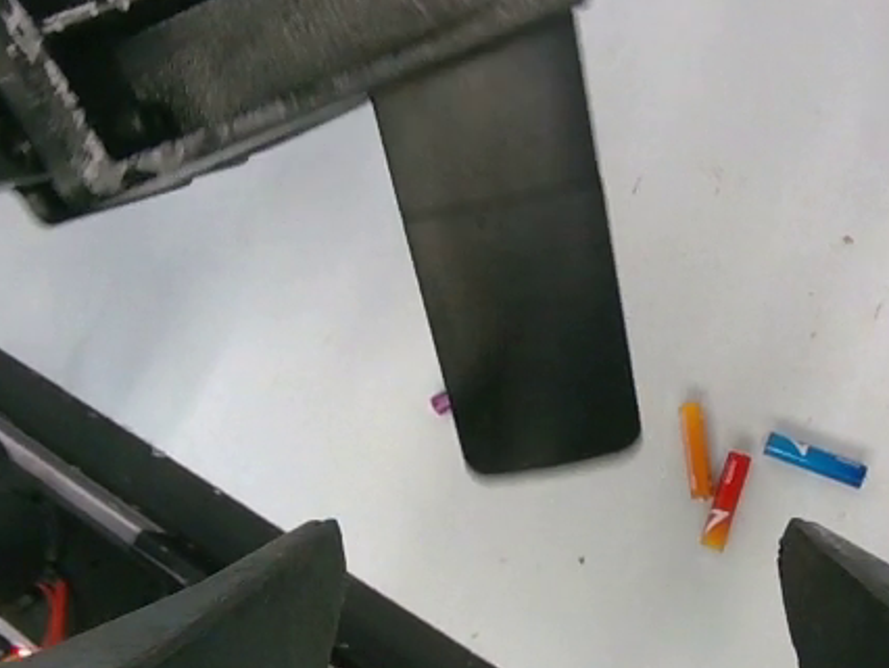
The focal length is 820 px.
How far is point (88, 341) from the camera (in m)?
0.48
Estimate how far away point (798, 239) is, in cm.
37.5
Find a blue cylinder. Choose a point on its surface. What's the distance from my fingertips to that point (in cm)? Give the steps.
Where the fingertips would meet: pixel (559, 542), depth ~ 14.9 cm
Blue cylinder: pixel (814, 460), depth ~ 34.5 cm
Ahead = object depth - fingertip depth = 34.5 - 14.9 = 19.6 cm
Right of the fingertips ~ 10.6 cm
Down from the fingertips ~ -1.2 cm
Distance = sqrt(ahead**2 + right**2 + down**2) = sqrt(19.6**2 + 10.6**2 + (-1.2)**2) = 22.3 cm
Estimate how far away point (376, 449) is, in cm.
41.3
